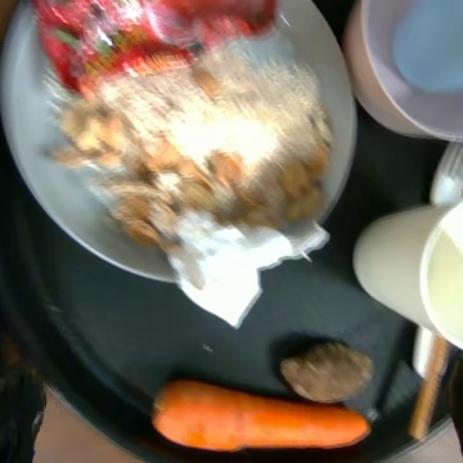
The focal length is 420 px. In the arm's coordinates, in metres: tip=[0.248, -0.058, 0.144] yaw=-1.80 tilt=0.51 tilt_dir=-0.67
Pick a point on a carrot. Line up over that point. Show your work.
Carrot: pixel (210, 417)
Going straight down, the gripper lands at: (185, 289)
Error right in the image: about 0.012 m
Error up in the image: about -0.065 m
Image right, in the arm's axes = (cos(yaw), sin(yaw)) = (cos(-1.80), sin(-1.80)) = (-0.227, -0.974)
Image up, in the arm's axes = (-sin(yaw), cos(yaw)) = (0.974, -0.227)
Move = error right * image right + error up * image up = 0.012 * (-0.227, -0.974) + (-0.065) * (0.974, -0.227) = (-0.066, 0.003) m
New position = tip + move = (0.248, -0.058) + (-0.066, 0.003) = (0.182, -0.055) m
Length of the move = sqrt((-0.066)^2 + 0.003^2) = 0.066 m
Lined up already (within 0.02 m)? 0.066 >= 0.02, so no
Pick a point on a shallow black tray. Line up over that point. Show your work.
Shallow black tray: pixel (115, 335)
Going straight down, the gripper lands at: (185, 289)
Error right in the image: about -0.039 m
Error up in the image: about -0.025 m
Image right, in the arm's axes = (cos(yaw), sin(yaw)) = (cos(-1.80), sin(-1.80)) = (-0.227, -0.974)
Image up, in the arm's axes = (-sin(yaw), cos(yaw)) = (0.974, -0.227)
Move = error right * image right + error up * image up = -0.039 * (-0.227, -0.974) + (-0.025) * (0.974, -0.227) = (-0.015, 0.044) m
New position = tip + move = (0.248, -0.058) + (-0.015, 0.044) = (0.233, -0.014) m
Length of the move = sqrt((-0.015)^2 + 0.044^2) = 0.046 m
Lined up already (within 0.02 m)? 0.046 >= 0.02, so no
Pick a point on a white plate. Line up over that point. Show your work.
White plate: pixel (72, 206)
Going straight down, the gripper lands at: (185, 289)
Error right in the image: about -0.060 m
Error up in the image: about 0.047 m
Image right, in the arm's axes = (cos(yaw), sin(yaw)) = (cos(-1.80), sin(-1.80)) = (-0.227, -0.974)
Image up, in the arm's axes = (-sin(yaw), cos(yaw)) = (0.974, -0.227)
Move = error right * image right + error up * image up = -0.060 * (-0.227, -0.974) + 0.047 * (0.974, -0.227) = (0.059, 0.048) m
New position = tip + move = (0.248, -0.058) + (0.059, 0.048) = (0.307, -0.010) m
Length of the move = sqrt(0.059^2 + 0.048^2) = 0.076 m
Lined up already (within 0.02 m)? 0.076 >= 0.02, so no
